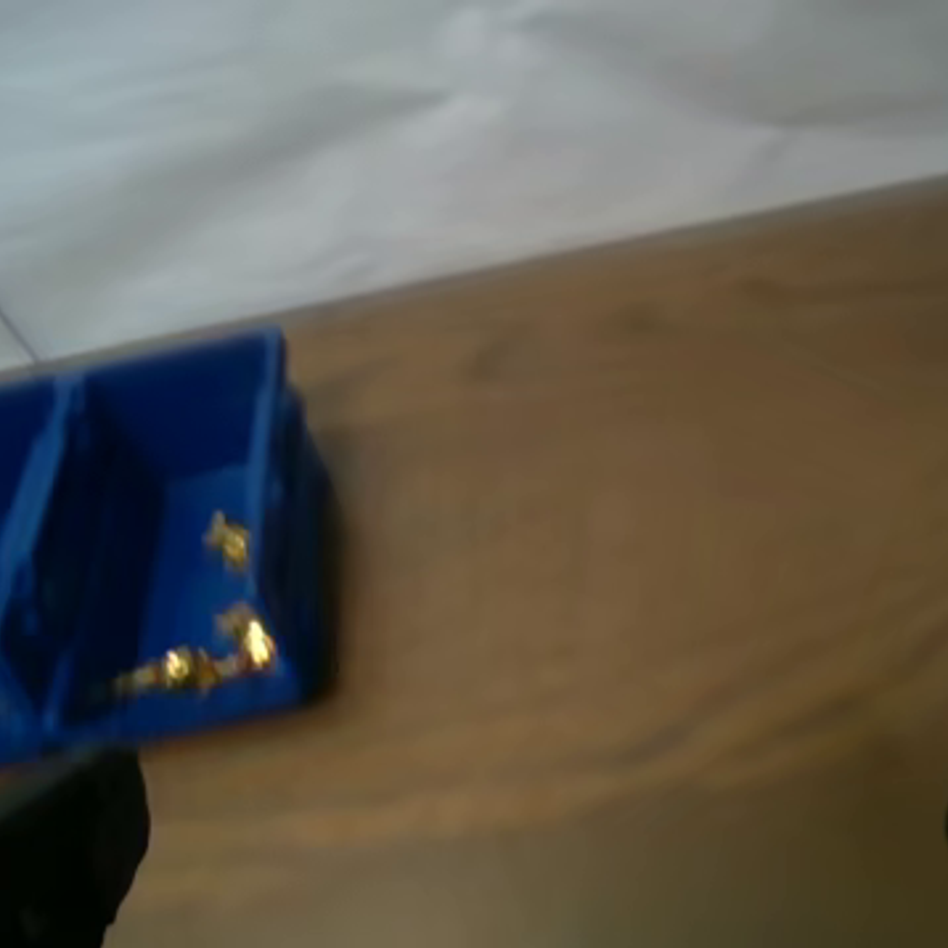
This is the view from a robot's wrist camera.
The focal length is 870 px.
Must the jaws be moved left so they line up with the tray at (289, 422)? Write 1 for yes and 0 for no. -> 1
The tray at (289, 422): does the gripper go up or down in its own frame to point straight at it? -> Down.
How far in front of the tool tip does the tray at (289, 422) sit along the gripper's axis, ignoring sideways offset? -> 29.1 cm.
